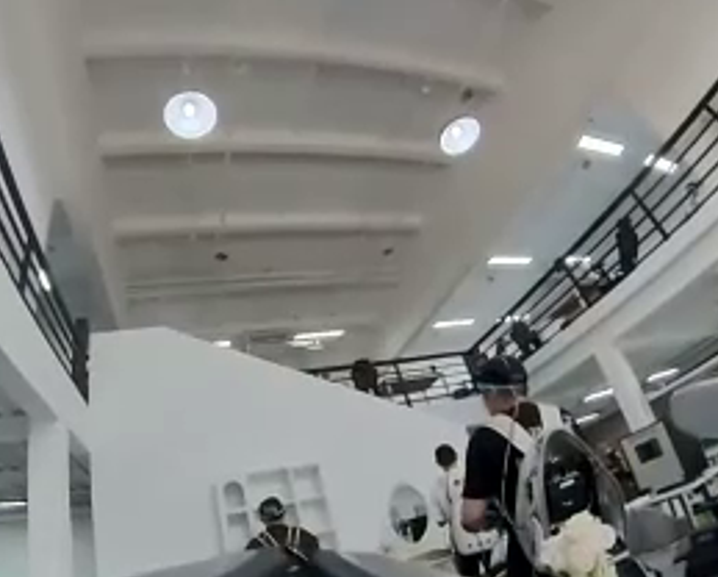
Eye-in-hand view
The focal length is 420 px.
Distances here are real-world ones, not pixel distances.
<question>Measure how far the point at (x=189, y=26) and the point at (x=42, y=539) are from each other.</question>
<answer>5.55 m</answer>
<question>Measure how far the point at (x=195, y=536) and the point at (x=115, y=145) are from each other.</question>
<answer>5.21 m</answer>
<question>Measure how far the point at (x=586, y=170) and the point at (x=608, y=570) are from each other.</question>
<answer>8.43 m</answer>
